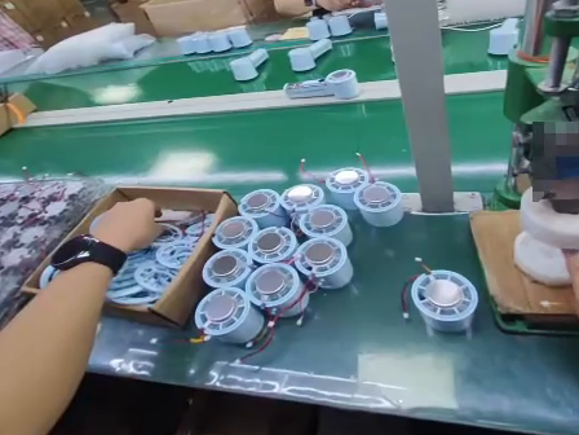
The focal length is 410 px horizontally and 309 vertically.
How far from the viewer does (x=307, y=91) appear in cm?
75.8

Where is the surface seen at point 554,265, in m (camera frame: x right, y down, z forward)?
(0.244, 0.055, 0.391)

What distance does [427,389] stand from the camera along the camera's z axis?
16.52 inches

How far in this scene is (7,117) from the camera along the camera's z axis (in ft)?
3.516

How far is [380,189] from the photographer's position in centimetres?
49.6

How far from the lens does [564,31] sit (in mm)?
160

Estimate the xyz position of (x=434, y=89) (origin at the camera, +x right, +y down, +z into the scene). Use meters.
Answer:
(0.122, -0.139, 0.313)

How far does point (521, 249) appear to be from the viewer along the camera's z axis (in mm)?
406

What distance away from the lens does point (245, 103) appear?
2.817 feet

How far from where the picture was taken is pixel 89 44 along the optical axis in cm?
130.4

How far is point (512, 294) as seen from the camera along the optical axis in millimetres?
405
